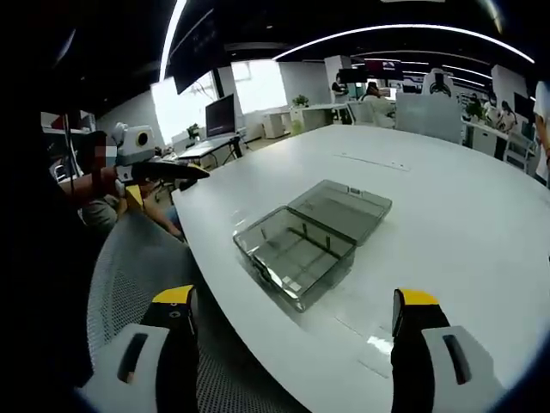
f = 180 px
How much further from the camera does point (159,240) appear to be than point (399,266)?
61 mm.

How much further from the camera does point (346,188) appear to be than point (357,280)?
124 mm.

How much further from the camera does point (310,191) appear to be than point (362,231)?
115 mm.

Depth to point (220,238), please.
370 mm.

